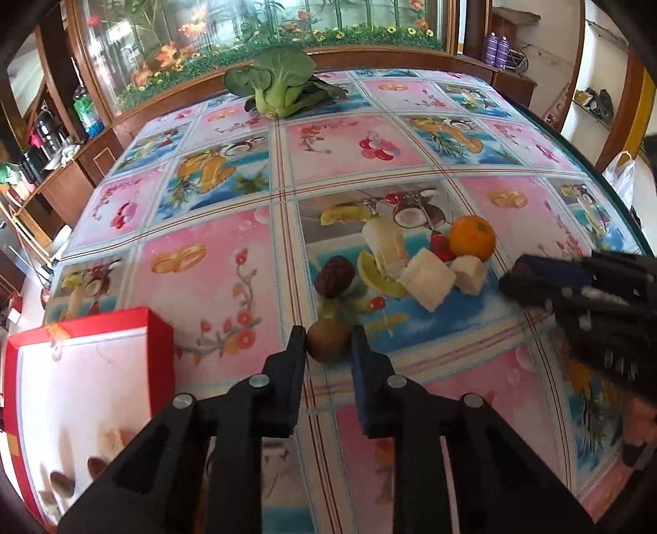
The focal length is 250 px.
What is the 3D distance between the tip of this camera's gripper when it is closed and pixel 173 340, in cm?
9.7

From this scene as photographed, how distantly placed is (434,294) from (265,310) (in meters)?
0.09

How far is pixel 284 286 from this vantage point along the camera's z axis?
0.493 feet

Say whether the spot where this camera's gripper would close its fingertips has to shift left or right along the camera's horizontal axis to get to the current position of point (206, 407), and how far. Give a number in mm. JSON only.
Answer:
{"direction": "left", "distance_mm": 37}

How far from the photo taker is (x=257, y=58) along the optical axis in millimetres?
223

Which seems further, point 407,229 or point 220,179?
point 220,179

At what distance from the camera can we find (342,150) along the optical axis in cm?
22.7

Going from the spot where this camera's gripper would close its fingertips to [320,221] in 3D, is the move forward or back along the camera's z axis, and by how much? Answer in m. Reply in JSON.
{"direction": "forward", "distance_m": 0.045}

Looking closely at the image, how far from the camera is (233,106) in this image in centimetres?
33.7

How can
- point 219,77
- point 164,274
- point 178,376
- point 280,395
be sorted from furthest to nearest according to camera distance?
point 219,77
point 164,274
point 178,376
point 280,395

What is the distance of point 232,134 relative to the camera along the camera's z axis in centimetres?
27.8

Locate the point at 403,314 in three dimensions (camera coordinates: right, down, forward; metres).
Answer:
(0.043, 0.024, 0.135)

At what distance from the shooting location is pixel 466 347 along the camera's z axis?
0.392ft

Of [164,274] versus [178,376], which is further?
[164,274]

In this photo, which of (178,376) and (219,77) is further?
(219,77)

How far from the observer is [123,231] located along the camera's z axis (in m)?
0.20

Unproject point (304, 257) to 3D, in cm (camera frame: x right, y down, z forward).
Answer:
(-1.3, -0.9, 16.0)

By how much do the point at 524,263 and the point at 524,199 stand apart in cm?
10.1

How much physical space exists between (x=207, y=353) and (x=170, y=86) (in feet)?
4.07

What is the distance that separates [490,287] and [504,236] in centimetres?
5.3

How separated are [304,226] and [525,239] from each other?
17.6cm

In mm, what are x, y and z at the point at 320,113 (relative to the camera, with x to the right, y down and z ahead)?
(-6, -203, 282)

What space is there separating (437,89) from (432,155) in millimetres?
258

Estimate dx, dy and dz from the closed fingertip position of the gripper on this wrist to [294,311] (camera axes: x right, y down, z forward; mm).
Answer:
(-18, -12, 11)

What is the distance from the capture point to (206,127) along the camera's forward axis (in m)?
0.31

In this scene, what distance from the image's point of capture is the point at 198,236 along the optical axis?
0.591 feet

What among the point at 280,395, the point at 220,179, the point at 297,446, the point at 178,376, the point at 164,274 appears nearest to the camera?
the point at 280,395
